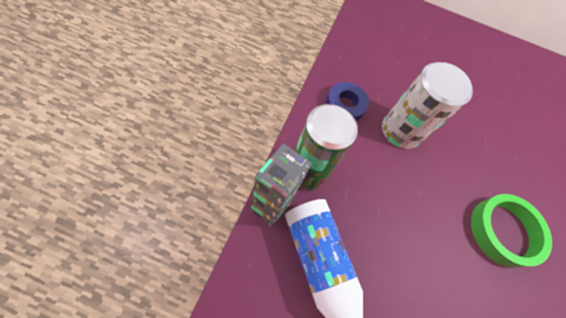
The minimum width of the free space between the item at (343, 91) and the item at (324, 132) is 79 millimetres.
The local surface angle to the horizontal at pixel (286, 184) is 0 deg.
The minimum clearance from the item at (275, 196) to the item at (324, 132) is 18 millimetres.
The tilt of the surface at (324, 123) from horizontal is 0 deg.
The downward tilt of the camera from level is 64 deg.
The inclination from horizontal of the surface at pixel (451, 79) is 0 deg.
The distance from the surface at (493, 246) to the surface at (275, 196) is 308 millimetres.
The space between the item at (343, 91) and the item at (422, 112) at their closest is 31 millimetres.
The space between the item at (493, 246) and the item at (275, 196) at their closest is 255 millimetres.
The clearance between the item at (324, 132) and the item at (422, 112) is 114 millimetres.
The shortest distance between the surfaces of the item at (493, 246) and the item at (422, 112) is 118 millimetres.
